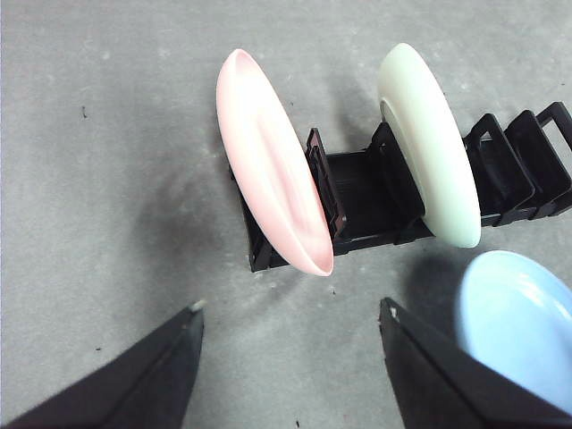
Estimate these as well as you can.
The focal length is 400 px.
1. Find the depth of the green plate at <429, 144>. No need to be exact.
It's roughly 12 inches from the lens.
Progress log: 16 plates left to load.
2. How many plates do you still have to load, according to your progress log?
16 plates
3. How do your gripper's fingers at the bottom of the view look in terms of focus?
Dark and blurry
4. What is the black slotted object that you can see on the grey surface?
It is a rack for holding dishes upright.
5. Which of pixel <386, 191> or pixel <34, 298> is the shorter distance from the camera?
The closer one is pixel <34, 298>.
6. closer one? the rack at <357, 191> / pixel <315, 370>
pixel <315, 370>
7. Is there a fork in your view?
No, there is no fork in view.
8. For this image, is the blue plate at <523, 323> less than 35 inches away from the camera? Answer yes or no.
Yes
